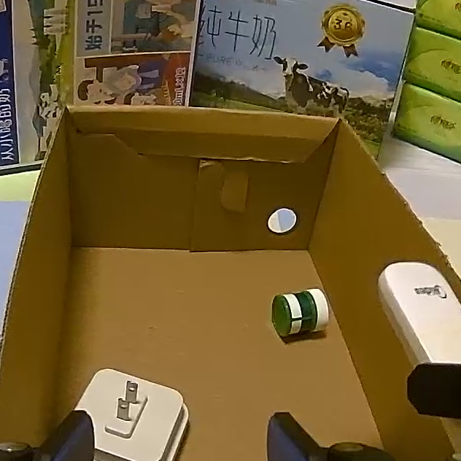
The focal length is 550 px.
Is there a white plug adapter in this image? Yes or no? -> Yes
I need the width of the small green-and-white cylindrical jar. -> About 42 mm
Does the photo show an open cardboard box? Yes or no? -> Yes
